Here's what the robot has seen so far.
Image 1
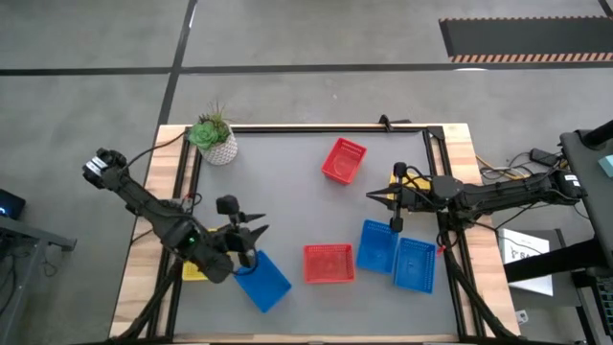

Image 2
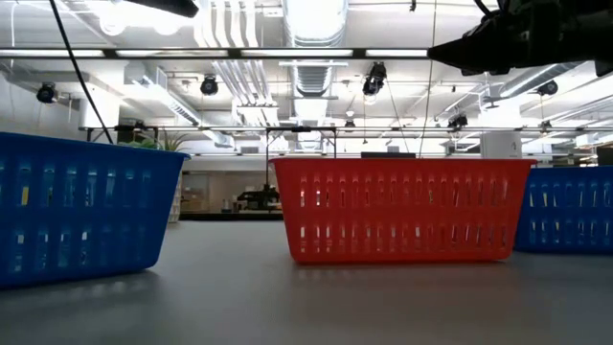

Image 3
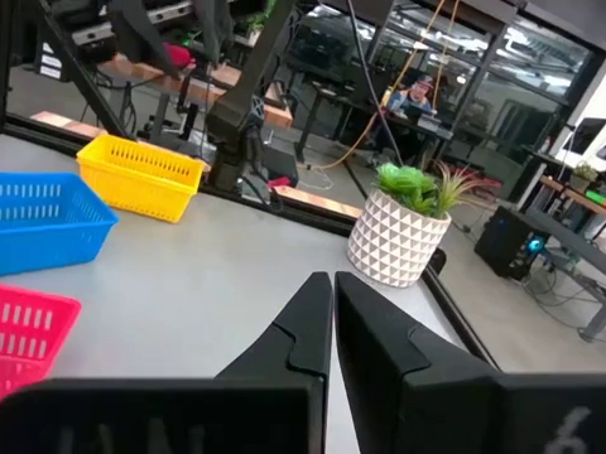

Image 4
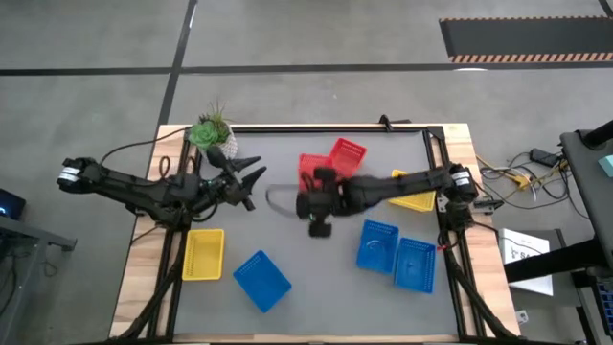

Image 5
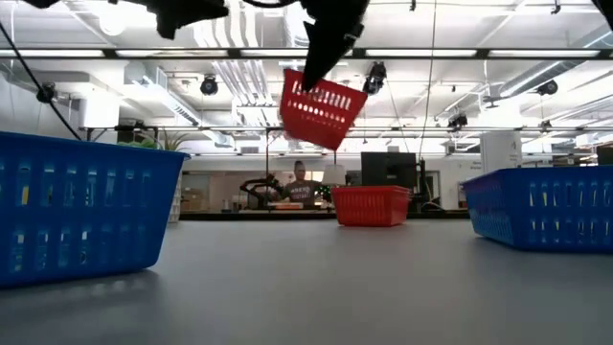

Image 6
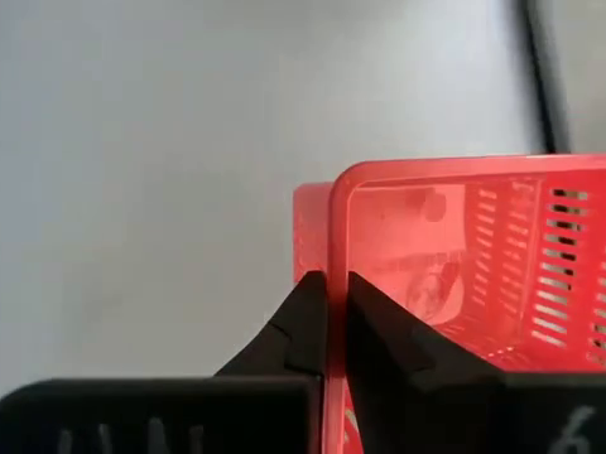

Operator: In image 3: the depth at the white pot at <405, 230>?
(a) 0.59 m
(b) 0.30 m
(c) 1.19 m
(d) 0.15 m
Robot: (a) 0.59 m
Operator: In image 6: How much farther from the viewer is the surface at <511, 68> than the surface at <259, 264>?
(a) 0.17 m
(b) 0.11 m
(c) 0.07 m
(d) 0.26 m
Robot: (b) 0.11 m
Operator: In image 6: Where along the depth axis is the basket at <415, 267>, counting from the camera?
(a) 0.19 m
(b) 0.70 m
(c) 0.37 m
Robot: (a) 0.19 m
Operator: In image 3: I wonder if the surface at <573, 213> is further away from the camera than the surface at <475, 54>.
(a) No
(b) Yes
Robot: (a) No
